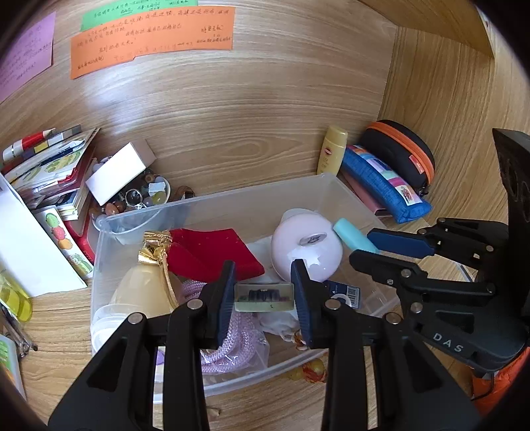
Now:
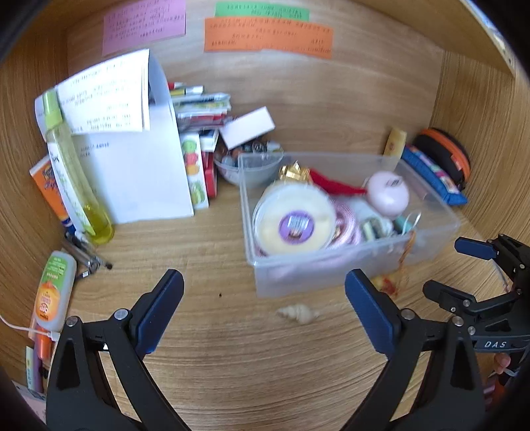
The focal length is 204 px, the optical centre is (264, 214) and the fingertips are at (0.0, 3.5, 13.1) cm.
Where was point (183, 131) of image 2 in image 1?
[38, 207]
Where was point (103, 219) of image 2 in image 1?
[18, 298]
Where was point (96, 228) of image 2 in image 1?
[16, 309]
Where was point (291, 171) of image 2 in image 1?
[143, 254]
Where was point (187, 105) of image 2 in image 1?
[43, 168]
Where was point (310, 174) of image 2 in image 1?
[169, 255]
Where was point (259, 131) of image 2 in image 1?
[131, 175]
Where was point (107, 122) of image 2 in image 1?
out of view
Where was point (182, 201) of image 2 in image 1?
[70, 275]
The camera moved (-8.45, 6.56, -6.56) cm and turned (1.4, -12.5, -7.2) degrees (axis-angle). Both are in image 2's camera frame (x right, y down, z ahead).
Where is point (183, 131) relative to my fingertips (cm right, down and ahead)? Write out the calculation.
Match in image 1: (38, 207)
Lens distortion: too large to triangulate
Depth by eye ≈ 21.0 cm
Right of the camera ≈ -9.5 cm
Down from the camera ≈ -9.6 cm
Offset = (right, down, depth) - fingertips = (-9.5, -9.6, 21.0) - (0.0, 3.5, 13.1) = (-9.5, -13.1, 7.9) cm
Between the fingers? no
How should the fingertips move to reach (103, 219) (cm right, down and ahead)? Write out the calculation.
Match in image 1: (18, 298)
Lens distortion: too large to triangulate
Depth by eye ≈ 21.5 cm
Right of the camera ≈ -22.1 cm
Down from the camera ≈ 0.6 cm
Offset = (right, down, depth) - fingertips = (-22.1, 0.6, 21.5) - (0.0, 3.5, 13.1) = (-22.1, -2.9, 8.4) cm
Between the fingers? no
